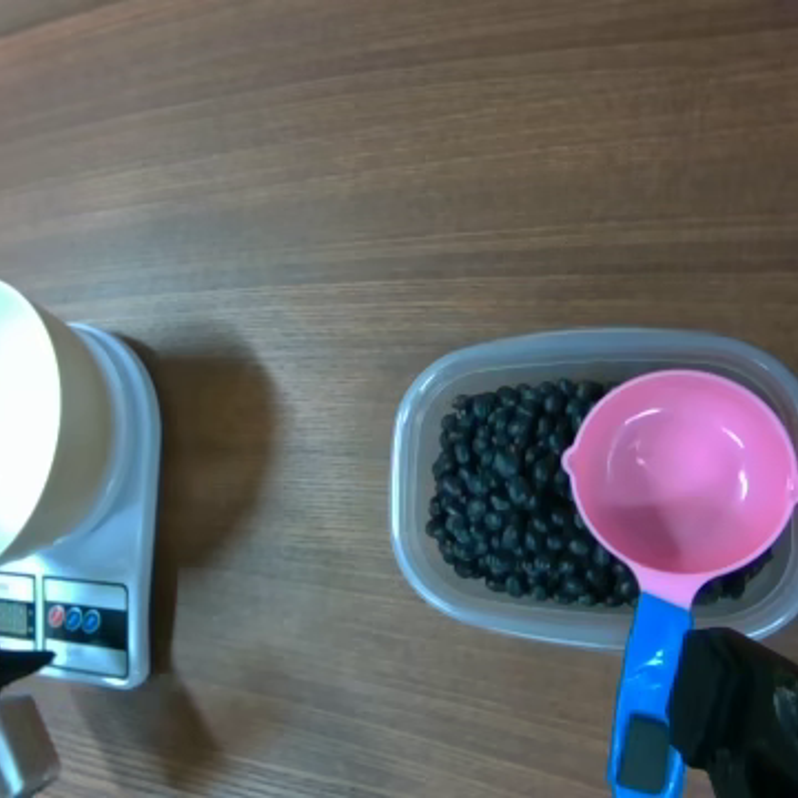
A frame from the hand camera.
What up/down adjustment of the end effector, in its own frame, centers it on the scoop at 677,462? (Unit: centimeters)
down: 6.7 centimeters
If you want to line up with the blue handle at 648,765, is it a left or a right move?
right
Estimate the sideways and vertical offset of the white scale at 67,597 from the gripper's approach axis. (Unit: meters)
left: 0.172 meters and down: 0.219 meters
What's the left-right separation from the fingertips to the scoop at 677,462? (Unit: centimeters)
right: 12.7 centimeters
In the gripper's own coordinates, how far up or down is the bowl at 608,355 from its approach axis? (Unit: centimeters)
down: 3.3 centimeters
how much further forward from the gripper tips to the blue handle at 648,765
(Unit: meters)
0.103 meters
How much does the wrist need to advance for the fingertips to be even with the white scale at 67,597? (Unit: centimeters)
27.1 centimeters
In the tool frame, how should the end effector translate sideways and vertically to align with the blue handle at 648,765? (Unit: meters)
right: 0.105 meters and down: 0.151 meters
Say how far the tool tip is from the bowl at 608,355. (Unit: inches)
8.9 inches
